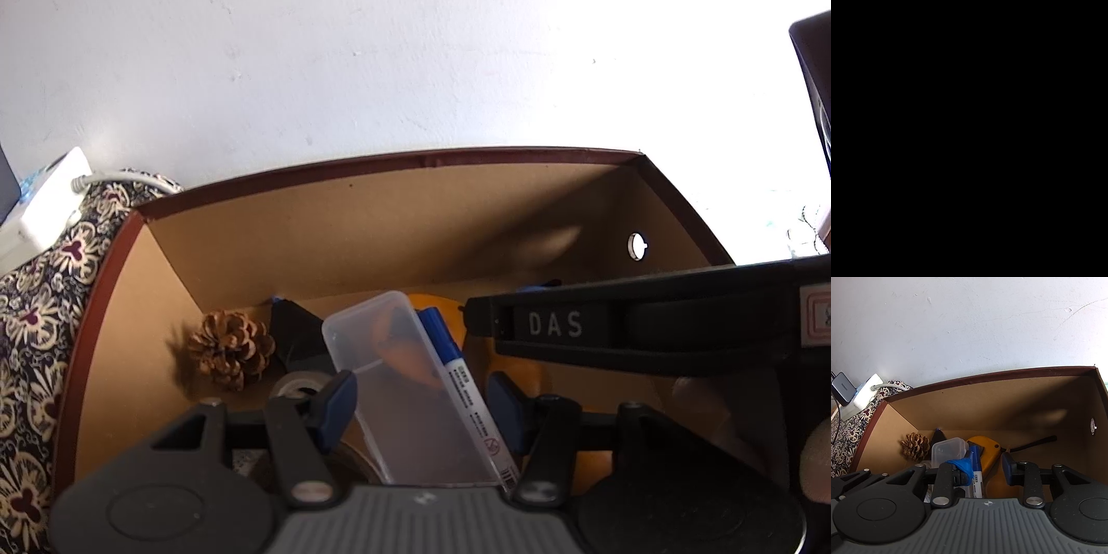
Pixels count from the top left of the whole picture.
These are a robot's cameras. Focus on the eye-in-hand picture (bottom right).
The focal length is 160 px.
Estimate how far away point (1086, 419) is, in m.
0.170
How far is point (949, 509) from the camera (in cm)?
5.0
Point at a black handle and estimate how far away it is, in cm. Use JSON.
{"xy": [1032, 443], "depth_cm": 21.8}
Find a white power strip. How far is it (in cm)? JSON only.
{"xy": [868, 392], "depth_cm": 25.9}
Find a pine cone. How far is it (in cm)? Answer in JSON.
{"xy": [915, 448], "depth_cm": 24.8}
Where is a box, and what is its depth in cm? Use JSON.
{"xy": [989, 405], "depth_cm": 21.0}
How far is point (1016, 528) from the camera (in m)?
0.040
